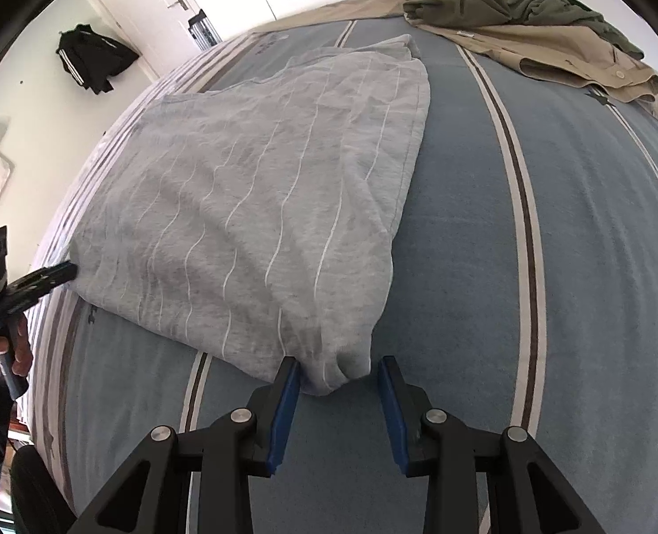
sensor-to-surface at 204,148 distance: 21.8 centimetres
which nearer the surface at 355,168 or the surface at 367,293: the surface at 367,293
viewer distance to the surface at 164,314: 16.0 centimetres
